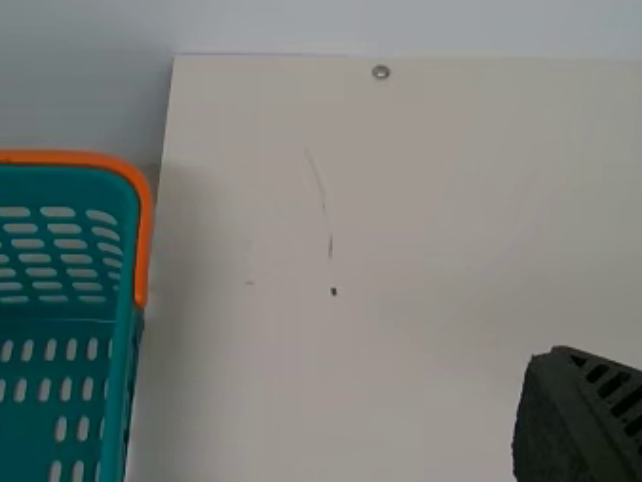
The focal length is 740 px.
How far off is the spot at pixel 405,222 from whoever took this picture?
Around 0.522 m.
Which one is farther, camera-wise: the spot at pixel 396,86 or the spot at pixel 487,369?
The spot at pixel 396,86.
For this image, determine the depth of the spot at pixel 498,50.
Around 0.611 m.
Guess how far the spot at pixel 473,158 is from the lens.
Around 0.555 m.
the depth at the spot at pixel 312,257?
Around 0.504 m.
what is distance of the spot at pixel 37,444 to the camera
Around 0.486 m.
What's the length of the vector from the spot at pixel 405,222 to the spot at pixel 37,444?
Around 0.294 m.
